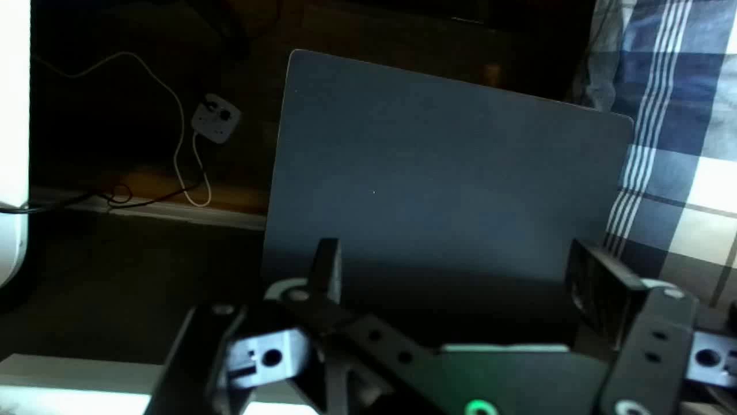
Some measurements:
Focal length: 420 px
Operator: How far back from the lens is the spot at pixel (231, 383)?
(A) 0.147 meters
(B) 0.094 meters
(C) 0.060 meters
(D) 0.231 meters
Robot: B
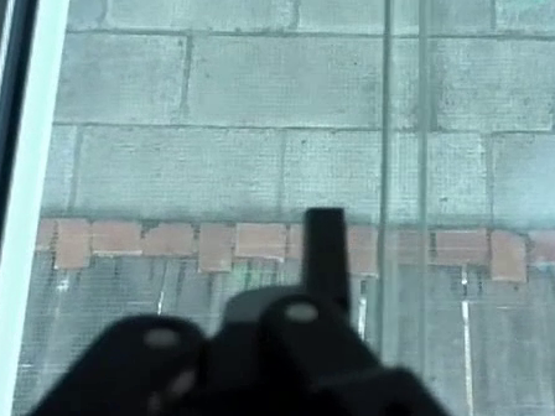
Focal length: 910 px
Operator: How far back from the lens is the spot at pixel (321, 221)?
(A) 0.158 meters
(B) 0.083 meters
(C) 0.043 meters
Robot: A
